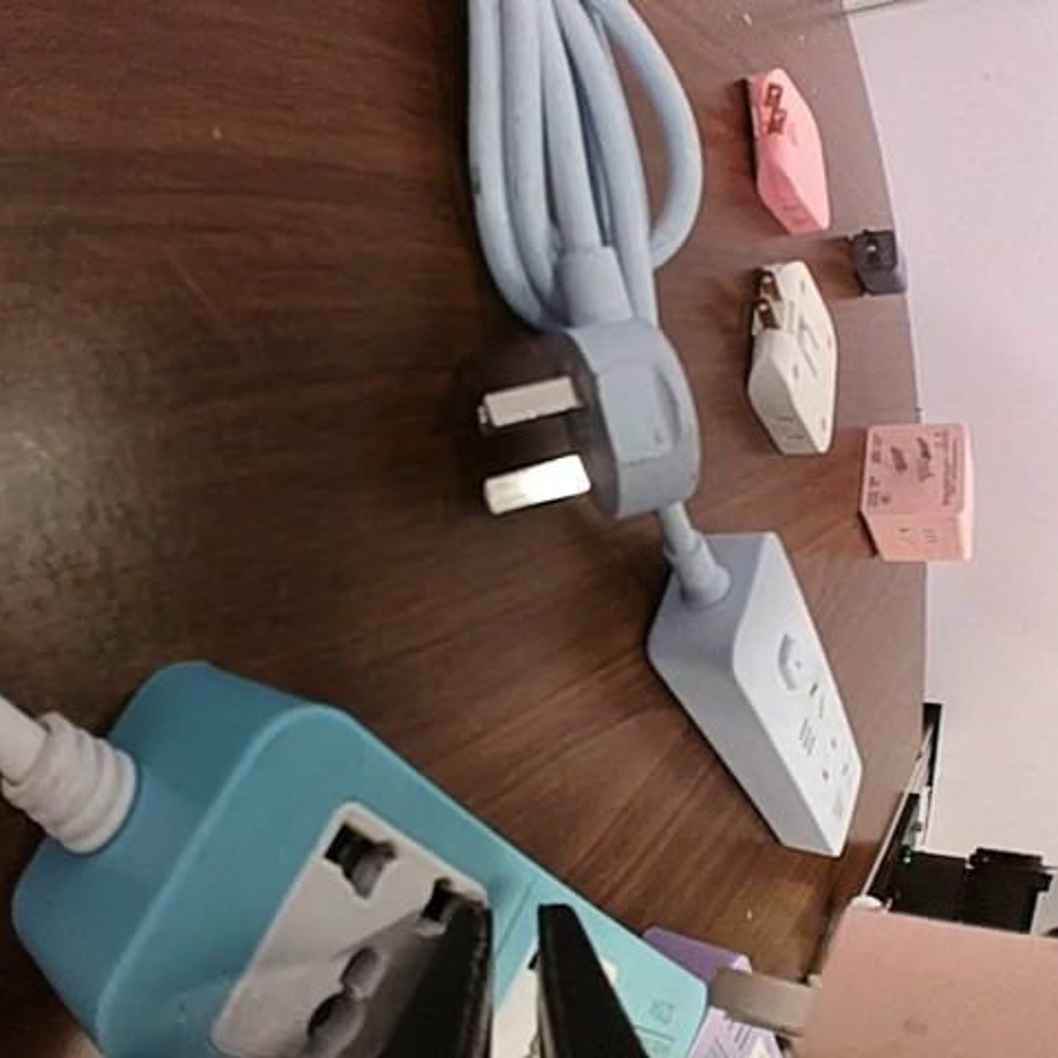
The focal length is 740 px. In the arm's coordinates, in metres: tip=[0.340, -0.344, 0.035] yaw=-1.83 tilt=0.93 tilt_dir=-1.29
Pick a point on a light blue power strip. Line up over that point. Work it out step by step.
Light blue power strip: at (146, 926)
Going straight down, the gripper lands at: (514, 936)
Gap right in the picture ~ -0.048 m
Gap up in the picture ~ 0.016 m
Picture right, in the arm's axes = (cos(yaw), sin(yaw)) = (cos(-1.83), sin(-1.83)) = (-0.256, -0.967)
Picture up, in the arm's axes = (-sin(yaw), cos(yaw)) = (0.967, -0.256)
Move = gap right * picture right + gap up * picture up = -0.048 * (-0.256, -0.967) + 0.016 * (0.967, -0.256) = (0.028, 0.042) m
Goal = tip + move = (0.340, -0.344) + (0.028, 0.042) = (0.368, -0.302) m
Length of the move = sqrt(0.028**2 + 0.042**2) = 0.050 m
Lined up before moving (within 0.02 m)? 0.050 >= 0.02, so no
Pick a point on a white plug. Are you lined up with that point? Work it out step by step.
White plug: at (792, 331)
Going straight down, the gripper lands at: (514, 936)
Gap right in the picture ~ 0.177 m
Gap up in the picture ~ 0.131 m
Picture right, in the arm's axes = (cos(yaw), sin(yaw)) = (cos(-1.83), sin(-1.83)) = (-0.256, -0.967)
Picture up, in the arm's axes = (-sin(yaw), cos(yaw)) = (0.967, -0.256)
Move = gap right * picture right + gap up * picture up = 0.177 * (-0.256, -0.967) + 0.131 * (0.967, -0.256) = (0.081, -0.205) m
Goal = tip + move = (0.340, -0.344) + (0.081, -0.205) = (0.421, -0.549) m
Length of the move = sqrt(0.081**2 + (-0.205)**2) = 0.220 m
Lined up (within 0.02 m)? 0.220 >= 0.02, so no
